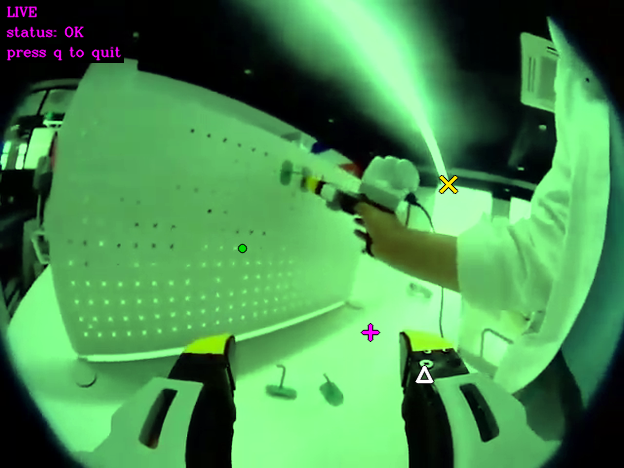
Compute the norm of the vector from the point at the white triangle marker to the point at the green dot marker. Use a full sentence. Measured in 3D, the distance from the point at the white triangle marker to the point at the green dot marker is 0.299 meters.
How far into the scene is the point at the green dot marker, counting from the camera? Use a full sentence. From the lens, the point at the green dot marker is about 0.312 meters away.
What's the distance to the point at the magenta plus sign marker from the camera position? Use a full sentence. The point at the magenta plus sign marker sits 0.456 meters from the camera.
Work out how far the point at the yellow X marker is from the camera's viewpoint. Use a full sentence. By my estimate, the point at the yellow X marker is 4.337 meters from the camera.
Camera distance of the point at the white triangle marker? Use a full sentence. The distance from the camera to the point at the white triangle marker is 0.064 meters.
